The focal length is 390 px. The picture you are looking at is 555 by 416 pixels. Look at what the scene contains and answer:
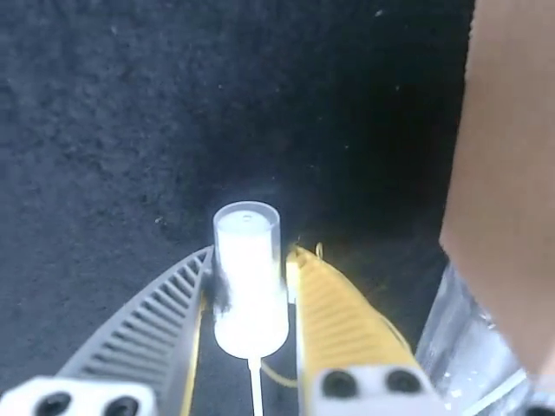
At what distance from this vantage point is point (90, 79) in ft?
0.309

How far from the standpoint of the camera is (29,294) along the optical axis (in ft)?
0.423

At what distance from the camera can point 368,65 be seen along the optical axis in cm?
9.4

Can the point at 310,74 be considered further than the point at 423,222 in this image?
No

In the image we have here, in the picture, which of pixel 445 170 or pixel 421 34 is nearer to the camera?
pixel 421 34

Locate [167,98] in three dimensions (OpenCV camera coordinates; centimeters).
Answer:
(-2.5, -2.6, 9.7)

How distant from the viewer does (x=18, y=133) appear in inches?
3.97

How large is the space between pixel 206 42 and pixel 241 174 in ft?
0.114

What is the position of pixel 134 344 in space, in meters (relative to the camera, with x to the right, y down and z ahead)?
(-0.030, 0.032, 0.089)

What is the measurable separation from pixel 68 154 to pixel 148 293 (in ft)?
0.138

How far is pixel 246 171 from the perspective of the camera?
0.355 feet

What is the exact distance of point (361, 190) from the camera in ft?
0.371

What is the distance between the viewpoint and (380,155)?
0.108 metres

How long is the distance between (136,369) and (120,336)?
0.011m

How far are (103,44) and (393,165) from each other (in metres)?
0.079

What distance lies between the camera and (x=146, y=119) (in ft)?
0.327

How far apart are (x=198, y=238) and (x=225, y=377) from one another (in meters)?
0.074

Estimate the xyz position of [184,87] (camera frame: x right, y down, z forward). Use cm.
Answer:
(-2.0, -2.8, 9.6)

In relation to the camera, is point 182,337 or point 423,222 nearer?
point 182,337

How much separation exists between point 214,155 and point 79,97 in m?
0.035

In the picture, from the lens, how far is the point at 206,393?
16.7 cm
